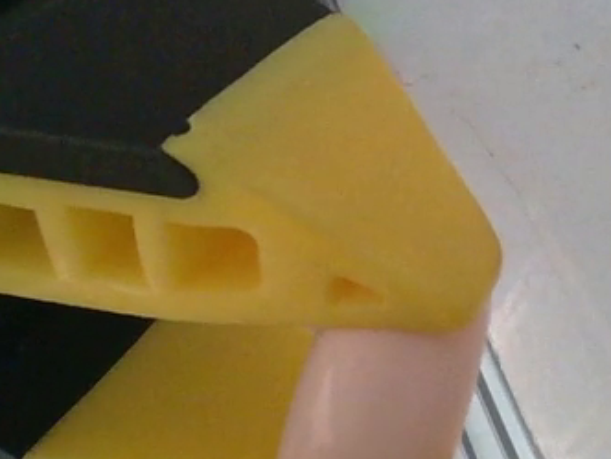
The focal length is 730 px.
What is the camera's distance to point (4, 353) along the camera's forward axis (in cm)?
13.4

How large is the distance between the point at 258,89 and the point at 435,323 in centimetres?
3.2

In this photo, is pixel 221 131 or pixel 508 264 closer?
pixel 221 131

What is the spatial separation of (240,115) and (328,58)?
1.7cm

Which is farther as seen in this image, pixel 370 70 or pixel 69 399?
pixel 69 399

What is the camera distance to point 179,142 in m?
0.070

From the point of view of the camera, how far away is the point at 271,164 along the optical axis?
72 mm

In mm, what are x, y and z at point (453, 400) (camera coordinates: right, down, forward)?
(17, 19, 81)

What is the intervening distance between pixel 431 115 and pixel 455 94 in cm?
2.2

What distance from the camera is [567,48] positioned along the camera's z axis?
24.3 centimetres

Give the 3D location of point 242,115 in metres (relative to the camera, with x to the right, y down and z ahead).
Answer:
(-0.007, -0.012, 0.075)

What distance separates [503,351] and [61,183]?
243mm

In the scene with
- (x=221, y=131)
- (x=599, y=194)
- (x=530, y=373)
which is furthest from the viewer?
(x=530, y=373)

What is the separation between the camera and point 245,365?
5.10 inches

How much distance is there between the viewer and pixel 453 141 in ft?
1.040

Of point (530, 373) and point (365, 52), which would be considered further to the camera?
point (530, 373)

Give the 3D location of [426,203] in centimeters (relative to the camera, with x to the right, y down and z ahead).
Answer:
(1.3, -0.3, 8.1)

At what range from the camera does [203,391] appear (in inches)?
4.93

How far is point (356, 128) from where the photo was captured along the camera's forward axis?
0.266 ft

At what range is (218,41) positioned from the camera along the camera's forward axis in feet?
0.276

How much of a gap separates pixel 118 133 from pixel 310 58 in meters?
0.026

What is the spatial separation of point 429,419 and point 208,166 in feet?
0.122

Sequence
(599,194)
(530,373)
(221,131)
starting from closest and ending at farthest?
(221,131) → (599,194) → (530,373)
